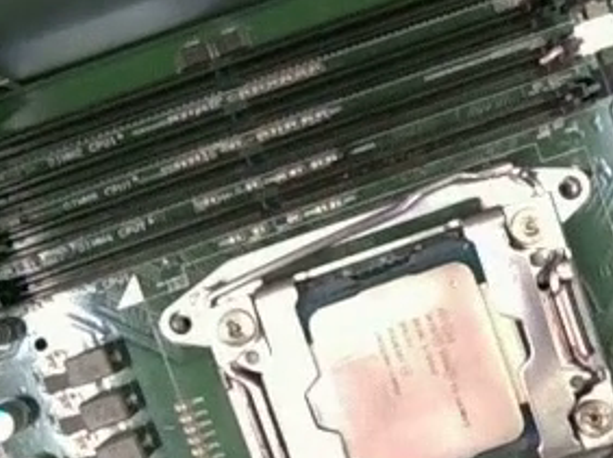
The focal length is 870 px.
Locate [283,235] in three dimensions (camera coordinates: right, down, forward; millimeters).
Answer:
(-5, 2, 197)

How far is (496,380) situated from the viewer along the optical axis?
0.615 ft

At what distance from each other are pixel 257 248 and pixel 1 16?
0.229 ft

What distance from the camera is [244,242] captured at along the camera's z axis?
0.651ft

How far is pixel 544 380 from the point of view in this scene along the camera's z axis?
0.188m

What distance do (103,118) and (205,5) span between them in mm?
34

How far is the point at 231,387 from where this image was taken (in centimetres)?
19.5

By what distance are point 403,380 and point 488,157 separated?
5.4cm

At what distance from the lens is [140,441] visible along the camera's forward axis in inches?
7.63

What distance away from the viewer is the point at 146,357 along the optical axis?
20.0 centimetres

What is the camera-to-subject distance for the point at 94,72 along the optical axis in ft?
0.656

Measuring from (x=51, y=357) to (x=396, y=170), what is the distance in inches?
3.51

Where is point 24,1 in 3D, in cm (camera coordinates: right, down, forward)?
(-5.3, -4.3, 17.1)

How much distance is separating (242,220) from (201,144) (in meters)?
0.019

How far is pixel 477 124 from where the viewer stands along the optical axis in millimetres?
193

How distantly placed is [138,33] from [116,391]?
0.263 feet

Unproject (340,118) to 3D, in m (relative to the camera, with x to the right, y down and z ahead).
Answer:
(0.008, -0.025, 0.195)

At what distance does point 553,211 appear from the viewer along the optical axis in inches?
7.52
